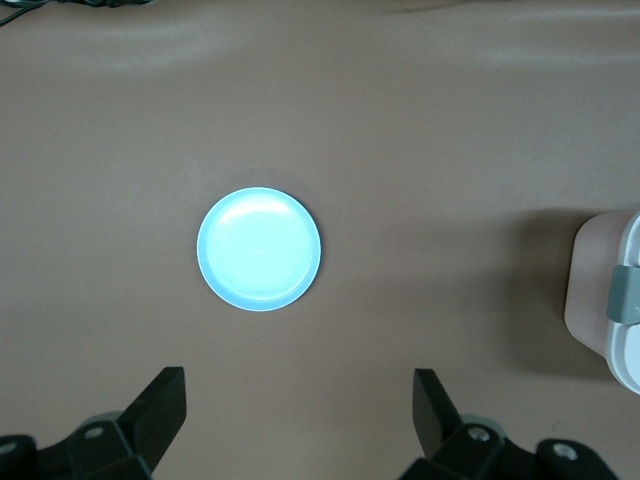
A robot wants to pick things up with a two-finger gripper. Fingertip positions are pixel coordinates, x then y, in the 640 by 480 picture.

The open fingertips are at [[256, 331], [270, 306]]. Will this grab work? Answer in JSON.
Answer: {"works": false, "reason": "finger_hits_object"}

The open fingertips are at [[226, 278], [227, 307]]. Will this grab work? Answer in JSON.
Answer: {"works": false, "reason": "slips"}

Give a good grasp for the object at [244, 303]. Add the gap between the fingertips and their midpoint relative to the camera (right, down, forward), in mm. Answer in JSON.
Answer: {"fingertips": [[266, 213], [279, 180]], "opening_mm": 53, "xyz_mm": [-76, -71, 583]}

